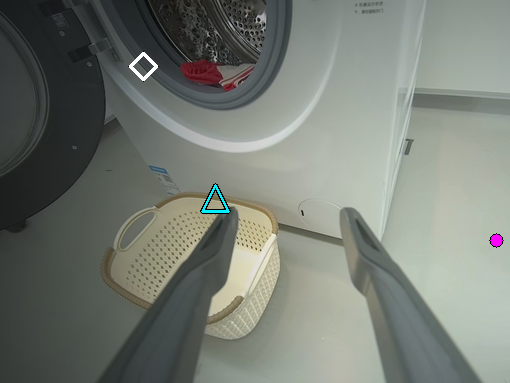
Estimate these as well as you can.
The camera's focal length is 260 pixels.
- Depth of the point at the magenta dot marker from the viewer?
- About 45.5 cm
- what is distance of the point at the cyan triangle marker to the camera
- About 53.6 cm
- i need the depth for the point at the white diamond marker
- About 48.6 cm
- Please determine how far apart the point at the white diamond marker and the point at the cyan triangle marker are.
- About 26.3 cm
